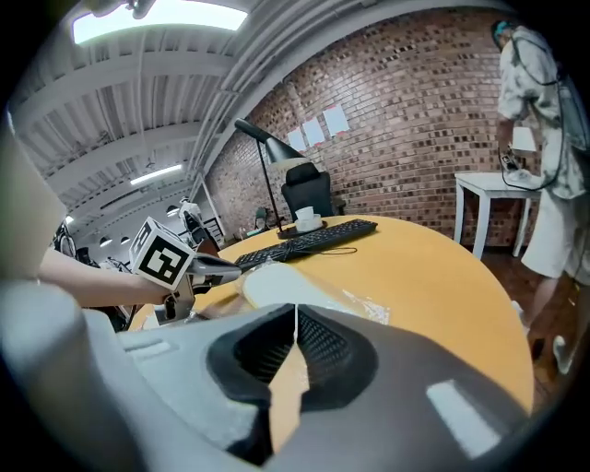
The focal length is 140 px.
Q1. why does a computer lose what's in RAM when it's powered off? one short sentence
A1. RAM is volatile, so it needs constant power to hold its data.

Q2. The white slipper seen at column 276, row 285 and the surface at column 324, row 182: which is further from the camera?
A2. The surface at column 324, row 182 sits farther back.

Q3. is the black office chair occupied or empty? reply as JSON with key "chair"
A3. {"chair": "empty"}

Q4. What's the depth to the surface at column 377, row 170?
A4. The camera is 118 cm from the surface at column 377, row 170.

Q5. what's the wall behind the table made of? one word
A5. Brick

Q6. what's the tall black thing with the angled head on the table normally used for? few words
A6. Lighting up a desk

